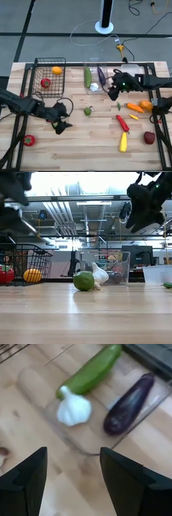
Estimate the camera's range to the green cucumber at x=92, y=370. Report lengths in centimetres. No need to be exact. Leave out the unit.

29

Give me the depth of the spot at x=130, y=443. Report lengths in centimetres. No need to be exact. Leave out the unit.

29

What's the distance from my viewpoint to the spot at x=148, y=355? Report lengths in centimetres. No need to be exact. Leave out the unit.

34

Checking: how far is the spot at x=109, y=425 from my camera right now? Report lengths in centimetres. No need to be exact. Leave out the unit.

27

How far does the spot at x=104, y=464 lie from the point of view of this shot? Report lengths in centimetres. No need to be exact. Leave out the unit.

11

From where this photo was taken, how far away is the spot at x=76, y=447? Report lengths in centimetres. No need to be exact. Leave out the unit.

28

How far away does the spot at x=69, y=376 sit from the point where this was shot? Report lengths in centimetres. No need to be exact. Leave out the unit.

34

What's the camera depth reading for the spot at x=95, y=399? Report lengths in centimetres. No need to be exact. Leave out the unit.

32

